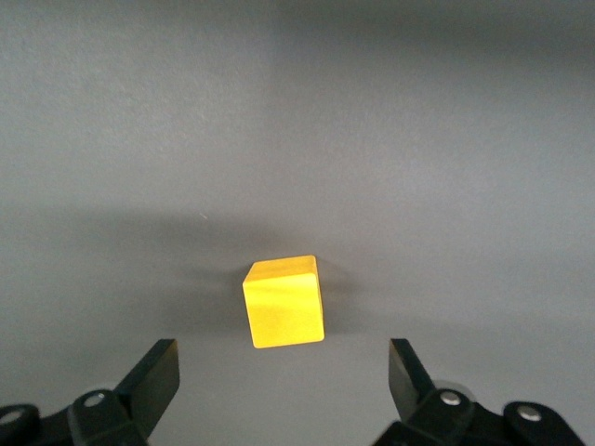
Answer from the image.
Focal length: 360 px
Looking at this photo, what's the depth of the block located at (284, 302)? Use centimetres. Answer in JSON.
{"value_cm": 24.2}
Which is the more faraway one, pixel (270, 290) or pixel (224, 188)? Answer in JSON.
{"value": "pixel (224, 188)"}
Along the viewing direction, how far away is pixel (117, 94)? Use centimetres. Answer in JSON.
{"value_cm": 27.1}
